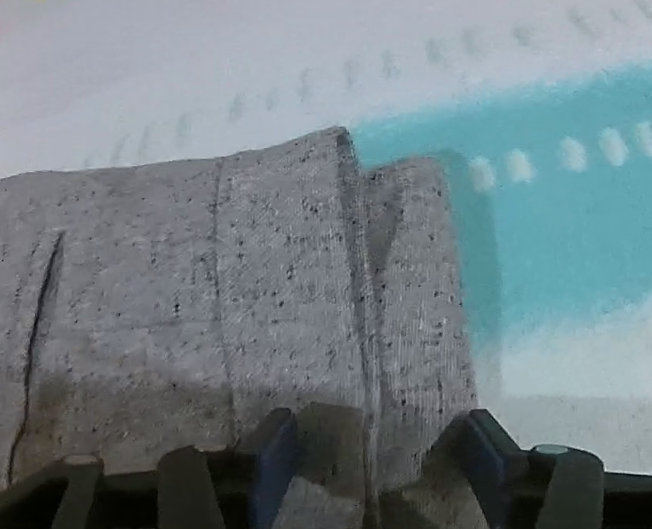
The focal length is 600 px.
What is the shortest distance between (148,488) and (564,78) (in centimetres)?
23.2

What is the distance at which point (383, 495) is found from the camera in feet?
0.491

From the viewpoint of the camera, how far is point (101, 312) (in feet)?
0.652

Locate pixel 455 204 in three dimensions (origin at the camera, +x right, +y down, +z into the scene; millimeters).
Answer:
(49, -23, 224)

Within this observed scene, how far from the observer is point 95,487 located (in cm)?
8.3

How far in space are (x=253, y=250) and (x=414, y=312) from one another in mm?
55

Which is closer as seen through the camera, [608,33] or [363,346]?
[363,346]

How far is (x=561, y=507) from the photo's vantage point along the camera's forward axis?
0.243ft

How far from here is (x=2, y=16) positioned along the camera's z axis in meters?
0.522

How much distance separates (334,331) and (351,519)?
2.04 inches

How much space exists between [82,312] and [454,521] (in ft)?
0.469

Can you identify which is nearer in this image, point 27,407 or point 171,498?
point 171,498

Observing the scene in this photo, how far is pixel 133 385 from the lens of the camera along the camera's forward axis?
0.599ft

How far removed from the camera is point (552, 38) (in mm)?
252

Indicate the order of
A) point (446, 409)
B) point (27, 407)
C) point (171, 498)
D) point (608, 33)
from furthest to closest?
point (608, 33) → point (27, 407) → point (446, 409) → point (171, 498)

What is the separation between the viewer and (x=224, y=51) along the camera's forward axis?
1.068 ft

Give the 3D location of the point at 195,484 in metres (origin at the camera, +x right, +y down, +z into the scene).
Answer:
(-0.020, 0.033, 0.085)

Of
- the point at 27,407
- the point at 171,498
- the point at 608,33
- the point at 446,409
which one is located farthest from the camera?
the point at 608,33

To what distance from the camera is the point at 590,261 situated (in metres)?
0.196

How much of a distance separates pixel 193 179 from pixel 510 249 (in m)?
0.118

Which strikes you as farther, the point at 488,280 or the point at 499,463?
the point at 488,280

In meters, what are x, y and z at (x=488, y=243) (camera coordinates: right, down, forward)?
(0.059, -0.008, 0.212)
